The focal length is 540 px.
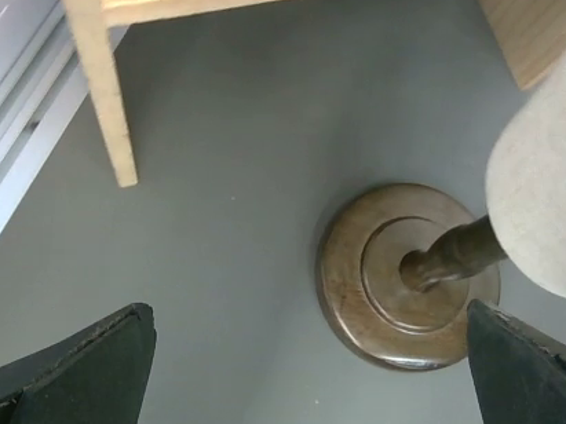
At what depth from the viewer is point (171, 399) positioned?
38.6 centimetres

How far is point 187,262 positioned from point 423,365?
0.657 ft

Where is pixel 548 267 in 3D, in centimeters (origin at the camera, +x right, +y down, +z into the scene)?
(11.2, 2.3, 22.0)

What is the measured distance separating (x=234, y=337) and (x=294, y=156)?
0.522 feet

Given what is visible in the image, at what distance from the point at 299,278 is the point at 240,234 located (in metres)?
0.059

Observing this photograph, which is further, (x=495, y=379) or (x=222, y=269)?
(x=222, y=269)

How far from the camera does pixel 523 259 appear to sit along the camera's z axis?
0.769 feet

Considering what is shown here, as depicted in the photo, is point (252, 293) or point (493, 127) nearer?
point (252, 293)

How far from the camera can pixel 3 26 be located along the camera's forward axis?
0.439m

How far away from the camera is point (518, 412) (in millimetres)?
106

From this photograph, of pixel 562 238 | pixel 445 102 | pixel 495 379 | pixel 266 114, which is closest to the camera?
pixel 495 379

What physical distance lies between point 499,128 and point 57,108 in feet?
1.289

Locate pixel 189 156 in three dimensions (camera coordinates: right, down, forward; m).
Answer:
(-0.076, -0.045, 0.443)

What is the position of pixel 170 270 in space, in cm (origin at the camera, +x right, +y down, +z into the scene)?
(-8.6, 4.5, 41.3)

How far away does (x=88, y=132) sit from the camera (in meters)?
0.436

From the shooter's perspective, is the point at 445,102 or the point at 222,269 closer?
the point at 222,269

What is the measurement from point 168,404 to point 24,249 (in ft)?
0.510

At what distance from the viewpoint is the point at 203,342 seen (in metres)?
0.402

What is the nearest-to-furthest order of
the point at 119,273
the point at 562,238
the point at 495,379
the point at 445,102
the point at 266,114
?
the point at 495,379 < the point at 562,238 < the point at 119,273 < the point at 266,114 < the point at 445,102

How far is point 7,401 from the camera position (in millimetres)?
81

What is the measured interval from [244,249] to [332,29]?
225 mm

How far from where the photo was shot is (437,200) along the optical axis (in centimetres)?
45.1

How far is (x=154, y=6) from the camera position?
235mm
